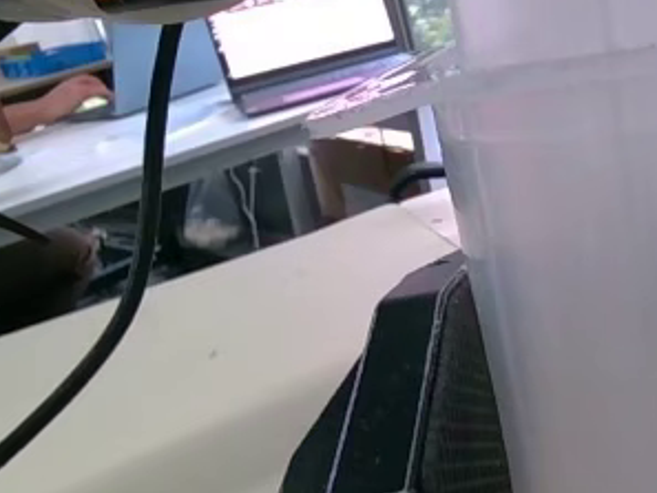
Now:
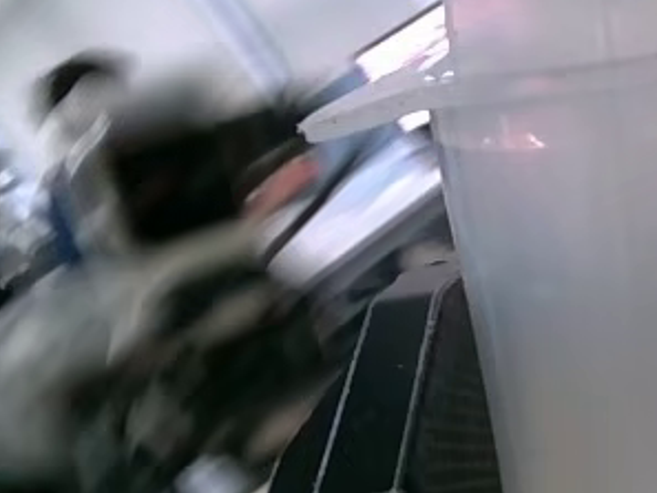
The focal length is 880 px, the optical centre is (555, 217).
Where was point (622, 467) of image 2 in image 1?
moved
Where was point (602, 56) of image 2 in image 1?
moved
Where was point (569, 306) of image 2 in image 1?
moved
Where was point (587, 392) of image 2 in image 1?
moved
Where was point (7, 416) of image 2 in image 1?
out of view
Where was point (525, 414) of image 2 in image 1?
moved
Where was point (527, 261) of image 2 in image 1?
moved
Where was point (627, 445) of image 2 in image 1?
moved
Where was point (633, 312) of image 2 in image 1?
moved
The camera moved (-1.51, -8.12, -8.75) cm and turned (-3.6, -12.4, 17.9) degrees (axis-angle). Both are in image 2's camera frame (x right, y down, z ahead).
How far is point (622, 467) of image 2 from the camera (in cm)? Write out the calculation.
In image 1: it moved, so can't triangulate
Depth by eye ≈ 8.4 cm
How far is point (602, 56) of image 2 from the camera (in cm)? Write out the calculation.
In image 1: it moved, so can't triangulate
Depth by eye ≈ 7.3 cm
